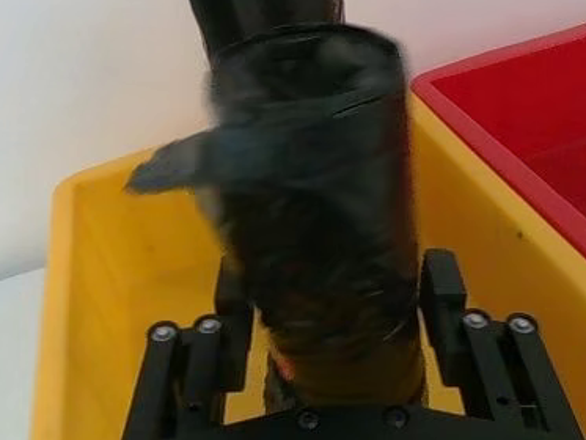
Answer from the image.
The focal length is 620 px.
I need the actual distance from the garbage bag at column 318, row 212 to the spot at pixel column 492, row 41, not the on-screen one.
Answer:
28.4cm
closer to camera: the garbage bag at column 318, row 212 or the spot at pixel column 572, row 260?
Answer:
the garbage bag at column 318, row 212
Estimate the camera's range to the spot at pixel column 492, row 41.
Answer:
35.2cm
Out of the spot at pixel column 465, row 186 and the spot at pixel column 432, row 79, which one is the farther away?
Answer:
the spot at pixel column 432, row 79
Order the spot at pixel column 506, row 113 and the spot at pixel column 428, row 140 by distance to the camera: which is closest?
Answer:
the spot at pixel column 428, row 140
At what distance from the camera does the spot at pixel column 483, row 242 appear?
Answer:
24.6cm
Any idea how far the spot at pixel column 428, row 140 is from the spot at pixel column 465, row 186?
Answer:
3.5cm
